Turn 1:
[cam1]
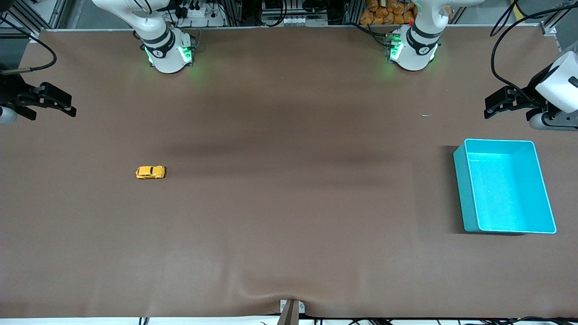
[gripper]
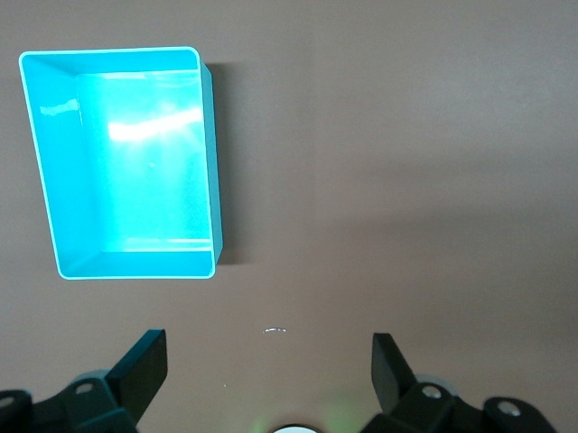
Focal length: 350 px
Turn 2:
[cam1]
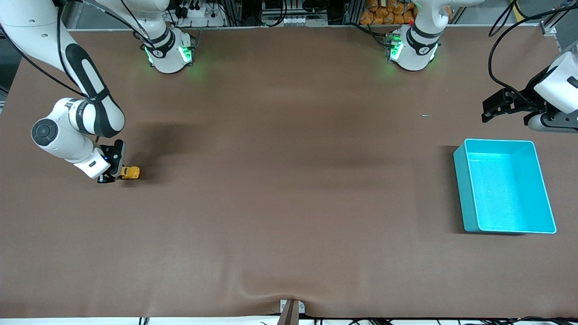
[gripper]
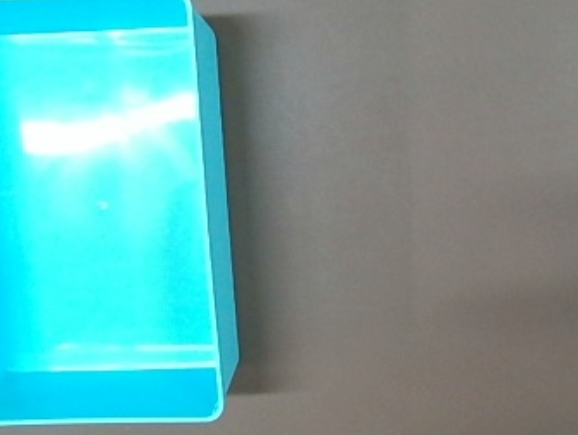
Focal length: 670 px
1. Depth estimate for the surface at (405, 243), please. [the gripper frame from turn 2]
59.0 cm
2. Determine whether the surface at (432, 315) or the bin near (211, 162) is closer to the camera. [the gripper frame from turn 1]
the bin near (211, 162)
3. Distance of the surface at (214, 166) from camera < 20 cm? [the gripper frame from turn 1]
no
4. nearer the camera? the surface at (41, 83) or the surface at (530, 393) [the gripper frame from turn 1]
the surface at (41, 83)
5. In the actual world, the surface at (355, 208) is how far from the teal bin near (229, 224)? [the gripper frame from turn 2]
11.2 cm
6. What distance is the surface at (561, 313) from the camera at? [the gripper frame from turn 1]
63.5 cm
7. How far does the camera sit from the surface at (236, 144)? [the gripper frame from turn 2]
60.2 cm
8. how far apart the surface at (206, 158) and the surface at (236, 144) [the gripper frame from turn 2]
7.7 cm
